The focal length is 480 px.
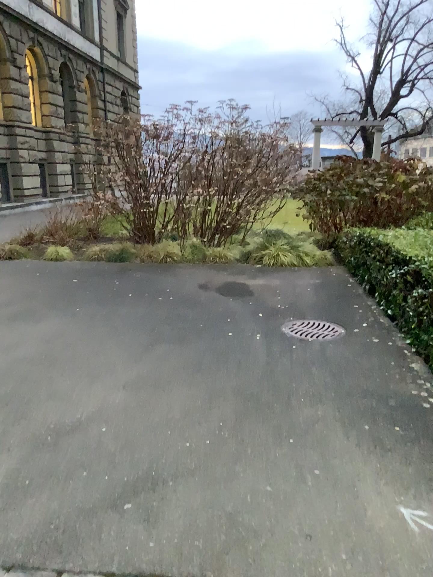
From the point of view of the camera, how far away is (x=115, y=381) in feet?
11.7

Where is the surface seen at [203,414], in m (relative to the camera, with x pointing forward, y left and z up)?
(3.11, 0.08, -0.86)

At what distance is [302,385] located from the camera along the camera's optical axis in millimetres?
3545

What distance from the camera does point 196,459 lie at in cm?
261

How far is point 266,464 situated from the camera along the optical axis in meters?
2.57

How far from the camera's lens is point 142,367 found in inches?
151

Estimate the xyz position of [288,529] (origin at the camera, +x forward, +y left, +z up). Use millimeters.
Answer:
(2098, -320, -1084)

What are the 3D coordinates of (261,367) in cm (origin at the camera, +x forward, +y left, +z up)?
(388, -37, -69)

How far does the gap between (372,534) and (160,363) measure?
222cm

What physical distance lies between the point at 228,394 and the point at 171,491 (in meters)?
1.12

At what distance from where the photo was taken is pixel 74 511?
2.19m

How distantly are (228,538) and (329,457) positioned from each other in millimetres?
826

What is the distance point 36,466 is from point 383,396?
2282 mm

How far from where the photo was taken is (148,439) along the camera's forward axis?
2.81 meters

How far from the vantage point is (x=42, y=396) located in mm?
3297

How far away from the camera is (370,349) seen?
13.9 feet

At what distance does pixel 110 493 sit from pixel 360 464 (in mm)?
1311
